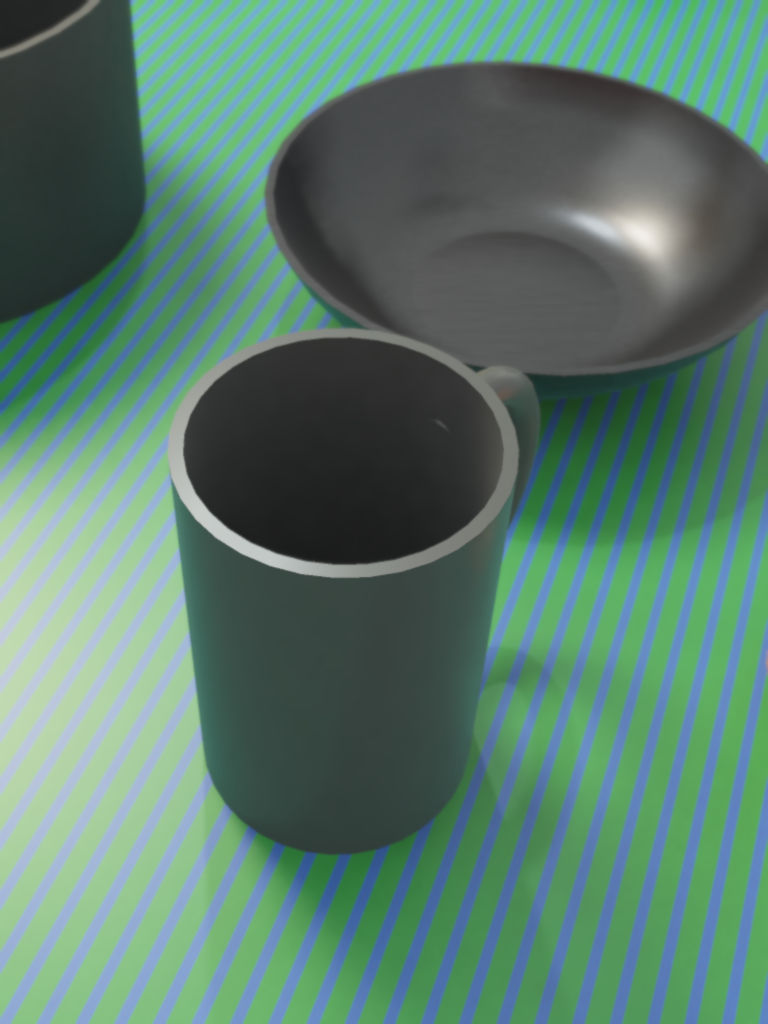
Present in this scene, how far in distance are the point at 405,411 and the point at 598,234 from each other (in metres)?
0.221

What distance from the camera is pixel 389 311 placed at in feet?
1.475

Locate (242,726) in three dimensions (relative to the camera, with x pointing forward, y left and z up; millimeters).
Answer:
(286, 32, -48)

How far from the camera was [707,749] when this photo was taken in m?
0.342

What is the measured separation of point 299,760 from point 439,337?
19.9cm

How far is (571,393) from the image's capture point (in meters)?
0.389

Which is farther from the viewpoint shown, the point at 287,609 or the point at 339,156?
the point at 339,156

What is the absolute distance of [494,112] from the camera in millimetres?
492

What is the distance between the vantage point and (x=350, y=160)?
471 mm

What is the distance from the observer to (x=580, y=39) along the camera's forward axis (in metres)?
0.594

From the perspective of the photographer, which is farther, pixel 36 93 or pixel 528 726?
pixel 36 93

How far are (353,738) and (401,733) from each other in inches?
0.44

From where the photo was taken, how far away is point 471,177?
0.493m

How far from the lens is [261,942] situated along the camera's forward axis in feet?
0.989

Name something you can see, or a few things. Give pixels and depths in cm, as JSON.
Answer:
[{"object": "bowl", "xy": [527, 221], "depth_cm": 48.9}]

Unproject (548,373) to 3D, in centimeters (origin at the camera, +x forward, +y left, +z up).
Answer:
(37.1, -4.7, 4.0)

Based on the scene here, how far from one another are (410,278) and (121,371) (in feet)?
0.359

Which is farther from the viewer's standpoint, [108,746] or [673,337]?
[673,337]
